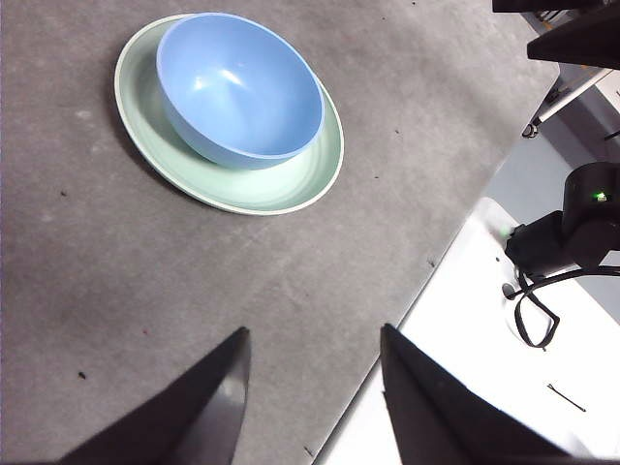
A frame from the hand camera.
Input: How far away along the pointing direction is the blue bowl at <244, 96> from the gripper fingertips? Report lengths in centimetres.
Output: Something like 31.8 centimetres.
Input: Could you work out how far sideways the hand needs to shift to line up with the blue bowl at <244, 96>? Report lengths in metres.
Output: 0.068 metres left, more or less.
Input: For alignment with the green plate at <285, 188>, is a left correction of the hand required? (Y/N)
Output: Y
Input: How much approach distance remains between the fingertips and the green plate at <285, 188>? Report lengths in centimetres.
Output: 27.6 centimetres along the approach axis.
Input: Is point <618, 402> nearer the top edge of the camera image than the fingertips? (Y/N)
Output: N.
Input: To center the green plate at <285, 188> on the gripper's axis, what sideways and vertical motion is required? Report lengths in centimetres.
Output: It's 3.0 centimetres left and 2.9 centimetres down.
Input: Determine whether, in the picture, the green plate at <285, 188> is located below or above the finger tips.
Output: In the picture, the green plate at <285, 188> is above the finger tips.
